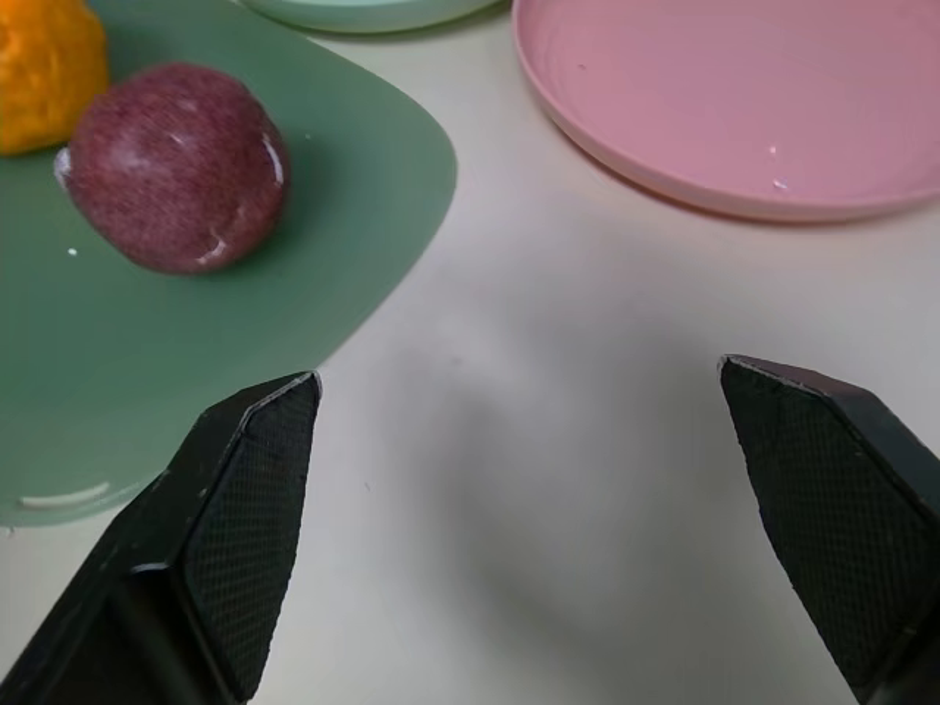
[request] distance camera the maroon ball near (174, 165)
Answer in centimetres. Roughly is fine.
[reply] 16 cm
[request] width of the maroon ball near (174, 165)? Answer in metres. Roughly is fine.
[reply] 0.06 m
